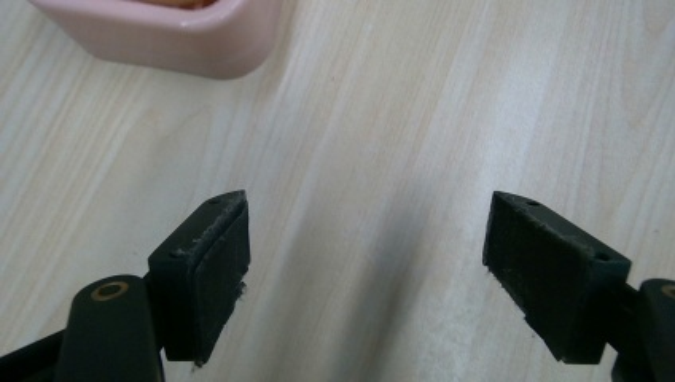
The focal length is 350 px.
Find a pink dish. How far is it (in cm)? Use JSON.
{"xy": [171, 37], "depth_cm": 11.8}
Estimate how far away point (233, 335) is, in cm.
13.1
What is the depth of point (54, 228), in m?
0.135
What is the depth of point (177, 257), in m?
0.065
